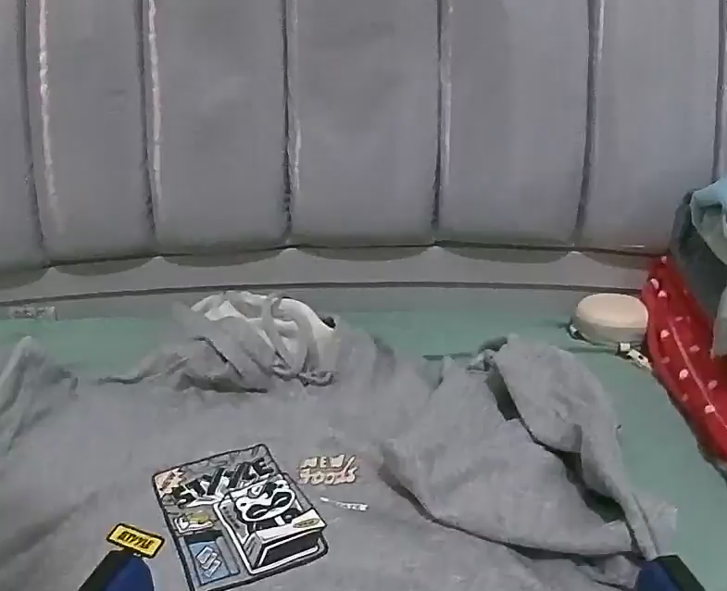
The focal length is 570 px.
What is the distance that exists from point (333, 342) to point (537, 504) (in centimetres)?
27.9

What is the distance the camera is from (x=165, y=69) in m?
0.61

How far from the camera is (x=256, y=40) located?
0.60 metres

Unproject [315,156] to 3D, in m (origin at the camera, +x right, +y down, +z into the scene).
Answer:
(-0.056, -0.162, 0.641)

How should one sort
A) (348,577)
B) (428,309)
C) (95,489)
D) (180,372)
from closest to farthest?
(348,577), (95,489), (180,372), (428,309)

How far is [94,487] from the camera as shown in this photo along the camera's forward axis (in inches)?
16.38

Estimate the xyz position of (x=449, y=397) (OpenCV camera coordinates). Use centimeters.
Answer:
(7.5, 8.8, 48.2)

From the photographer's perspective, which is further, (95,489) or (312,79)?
(312,79)

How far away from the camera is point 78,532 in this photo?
366mm

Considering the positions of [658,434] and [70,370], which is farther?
[70,370]

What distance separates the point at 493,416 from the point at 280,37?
47.0 centimetres

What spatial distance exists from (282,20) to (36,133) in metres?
0.34

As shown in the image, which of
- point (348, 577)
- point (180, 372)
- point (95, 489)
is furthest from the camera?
point (180, 372)

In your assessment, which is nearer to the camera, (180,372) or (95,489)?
(95,489)

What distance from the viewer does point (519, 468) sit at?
384 millimetres

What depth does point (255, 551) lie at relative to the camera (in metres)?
0.35

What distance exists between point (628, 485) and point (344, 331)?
1.091 feet

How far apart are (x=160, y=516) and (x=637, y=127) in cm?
63.4

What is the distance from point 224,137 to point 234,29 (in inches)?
5.19

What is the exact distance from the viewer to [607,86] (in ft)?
1.91

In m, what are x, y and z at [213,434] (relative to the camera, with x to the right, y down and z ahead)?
(-0.137, 0.123, 0.488)

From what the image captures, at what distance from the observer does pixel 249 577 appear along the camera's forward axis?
0.33m

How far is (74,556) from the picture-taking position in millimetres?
341
